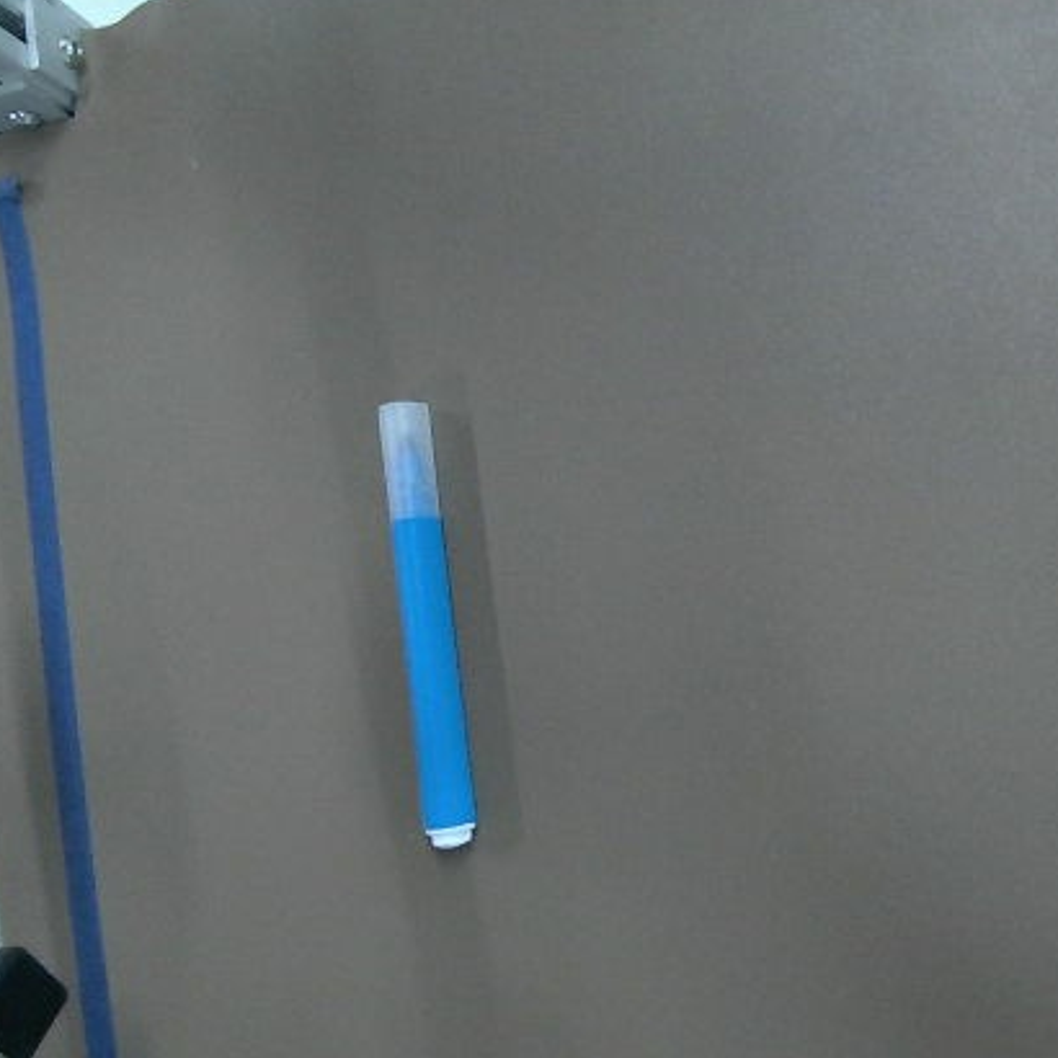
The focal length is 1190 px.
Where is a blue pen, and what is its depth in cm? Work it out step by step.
Position in the image: (406, 424)
Edges: (404, 404), (452, 848)
Size in pixels = sqrt((452 - 404)^2 + (848 - 404)^2) = 447 px
Physical size: about 13.3 cm
Depth = focal length * physical size / size in pixels = 1190 * 13.3 / 447 = 35.4 cm
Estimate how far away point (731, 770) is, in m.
0.35
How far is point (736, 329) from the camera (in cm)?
35.2
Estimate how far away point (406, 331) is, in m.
0.37
